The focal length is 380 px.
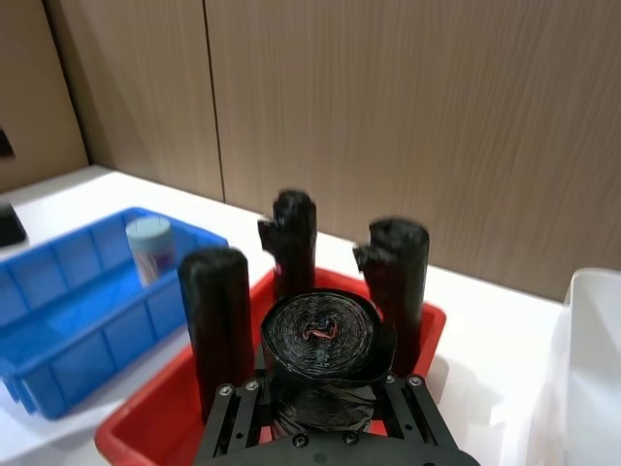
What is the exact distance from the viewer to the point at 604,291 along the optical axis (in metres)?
0.328

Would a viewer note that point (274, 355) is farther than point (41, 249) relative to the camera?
No

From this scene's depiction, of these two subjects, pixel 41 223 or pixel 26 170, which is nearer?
pixel 41 223

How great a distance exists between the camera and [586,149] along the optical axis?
390 millimetres

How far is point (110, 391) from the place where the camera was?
34.8 cm

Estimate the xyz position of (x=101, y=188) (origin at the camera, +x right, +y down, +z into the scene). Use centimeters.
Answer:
(-40.7, -8.8, 74.6)

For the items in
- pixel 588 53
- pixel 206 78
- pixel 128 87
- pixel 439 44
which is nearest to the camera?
pixel 588 53

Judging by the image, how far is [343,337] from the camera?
130mm

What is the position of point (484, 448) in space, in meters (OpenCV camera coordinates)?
(0.146, 0.177, 0.313)

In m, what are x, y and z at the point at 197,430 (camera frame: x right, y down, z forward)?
(-0.091, 0.161, 0.311)

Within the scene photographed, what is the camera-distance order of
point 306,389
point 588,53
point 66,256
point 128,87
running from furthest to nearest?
point 128,87, point 66,256, point 588,53, point 306,389

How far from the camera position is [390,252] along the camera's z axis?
27.8cm

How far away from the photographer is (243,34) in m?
0.531

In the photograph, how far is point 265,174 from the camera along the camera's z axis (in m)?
0.622

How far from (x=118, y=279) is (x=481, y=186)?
0.468m

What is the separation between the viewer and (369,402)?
12.5 cm

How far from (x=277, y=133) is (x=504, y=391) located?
43.6 centimetres

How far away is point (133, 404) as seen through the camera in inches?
10.08

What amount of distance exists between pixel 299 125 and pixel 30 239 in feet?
1.458

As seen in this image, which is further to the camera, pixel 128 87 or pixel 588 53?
pixel 128 87

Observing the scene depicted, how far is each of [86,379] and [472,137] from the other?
465 millimetres

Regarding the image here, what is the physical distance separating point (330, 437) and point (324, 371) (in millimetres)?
19

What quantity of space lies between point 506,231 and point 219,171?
1.513 feet
